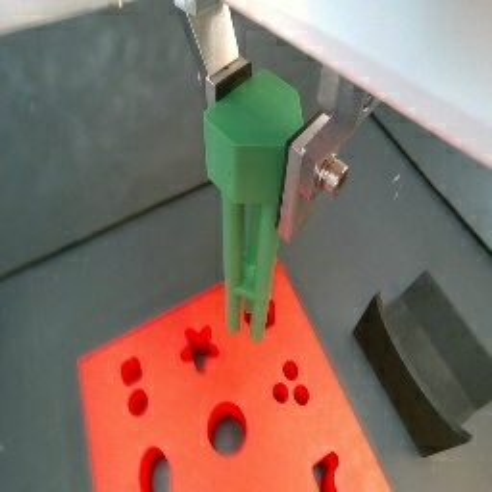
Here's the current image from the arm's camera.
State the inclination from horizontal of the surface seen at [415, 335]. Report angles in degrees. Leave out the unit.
0
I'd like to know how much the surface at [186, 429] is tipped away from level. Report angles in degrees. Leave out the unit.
0
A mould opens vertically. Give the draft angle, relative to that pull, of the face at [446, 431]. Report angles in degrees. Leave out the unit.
2
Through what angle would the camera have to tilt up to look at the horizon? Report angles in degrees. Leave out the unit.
55
